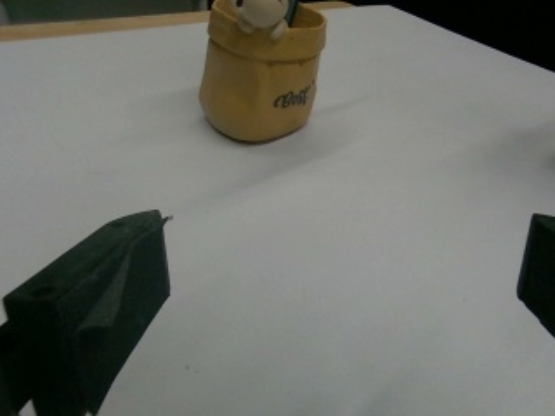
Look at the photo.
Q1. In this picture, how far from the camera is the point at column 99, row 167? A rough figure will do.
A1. 23 cm.

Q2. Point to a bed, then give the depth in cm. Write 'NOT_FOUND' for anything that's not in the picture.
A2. NOT_FOUND

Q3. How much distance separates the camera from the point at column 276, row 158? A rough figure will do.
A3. 26 cm.

